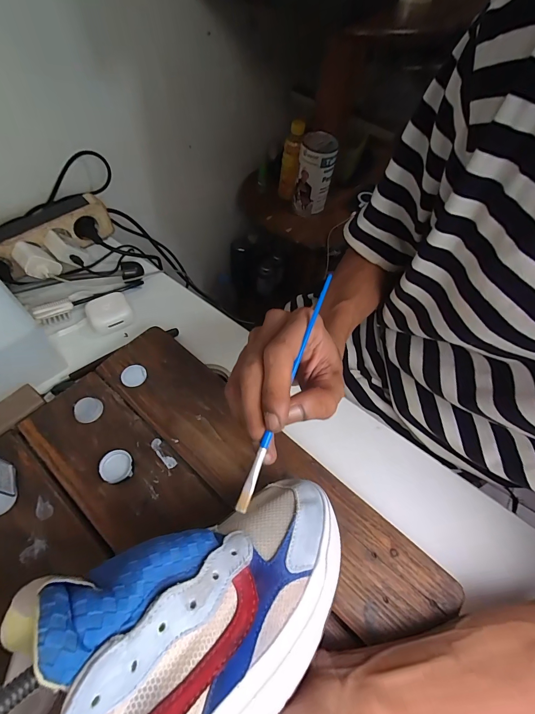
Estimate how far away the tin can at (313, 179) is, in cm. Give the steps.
Edges: (323, 131), (305, 216)
Actual size ~ 21.2 cm
Size in pixels = sqrt((323 - 305)**2 + (216 - 131)**2) = 87 px
Focal length ~ 340 px
Distance from the camera = focal length * actual size / size in pixels = 340 * 21.2 / 87 = 82.9 cm
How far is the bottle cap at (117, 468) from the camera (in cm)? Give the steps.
Edges: (98, 467), (133, 466)
Actual size ~ 3.4 cm
Size in pixels = sqrt((133 - 98)**2 + (467 - 466)**2) = 35 px
Distance from the camera = focal length * actual size / size in pixels = 340 * 3.4 / 35 = 33.0 cm
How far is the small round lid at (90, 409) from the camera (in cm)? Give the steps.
Edges: (73, 410), (103, 410)
Actual size ~ 3.2 cm
Size in pixels = 103 - 73 = 30 px
Distance from the camera = focal length * actual size / size in pixels = 340 * 3.2 / 30 = 36.3 cm
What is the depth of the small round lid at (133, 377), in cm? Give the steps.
Edges: (120, 376), (147, 376)
Actual size ~ 3.0 cm
Size in pixels = 147 - 120 = 27 px
Distance from the camera = focal length * actual size / size in pixels = 340 * 3.0 / 27 = 37.8 cm
